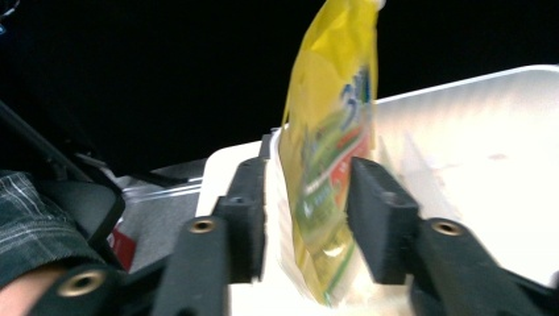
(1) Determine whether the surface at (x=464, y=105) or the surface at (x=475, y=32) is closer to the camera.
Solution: surface at (x=464, y=105)
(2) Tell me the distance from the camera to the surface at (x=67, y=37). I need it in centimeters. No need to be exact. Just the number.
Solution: 82
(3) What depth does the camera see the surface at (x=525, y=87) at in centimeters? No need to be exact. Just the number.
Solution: 24
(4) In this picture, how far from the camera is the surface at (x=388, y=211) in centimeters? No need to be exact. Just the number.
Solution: 7
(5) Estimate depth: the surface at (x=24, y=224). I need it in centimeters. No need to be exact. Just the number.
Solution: 22
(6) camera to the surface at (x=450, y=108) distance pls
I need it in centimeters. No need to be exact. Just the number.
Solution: 25
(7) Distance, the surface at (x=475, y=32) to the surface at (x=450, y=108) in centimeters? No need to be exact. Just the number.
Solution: 80
